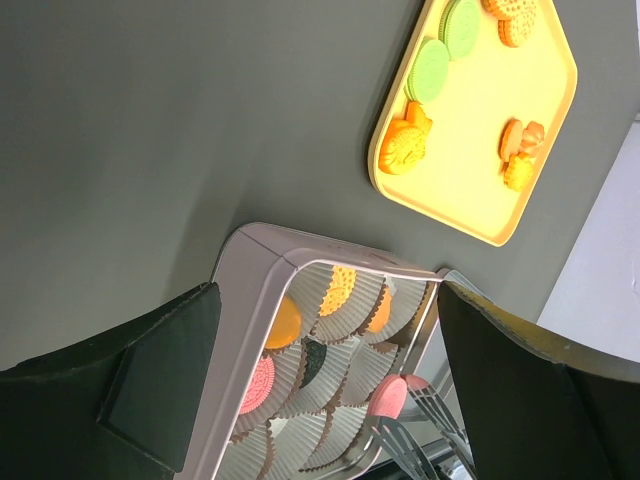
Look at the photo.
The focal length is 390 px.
Question: What is the distance between the camera and the orange cookie at x=403, y=150?
A. 22.9 inches
B. 5.0 inches
C. 2.3 inches
D. 10.7 inches
Answer: D

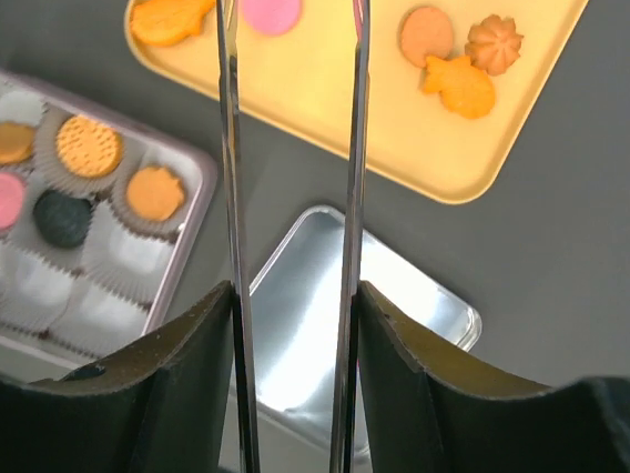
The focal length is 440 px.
Question: What is the distance between the camera and the tin at x=204, y=175?
A. 7.3 inches
B. 18.8 inches
C. 4.6 inches
D. 11.7 inches
Answer: D

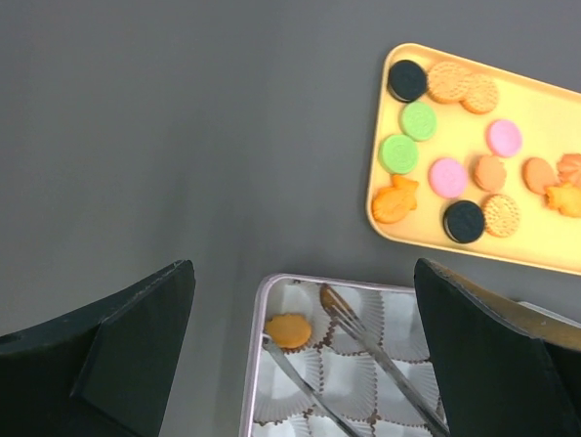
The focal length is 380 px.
Question: What is the distance between the camera and the orange tray at x=569, y=263?
A. 30.5 inches
B. 17.0 inches
Answer: B

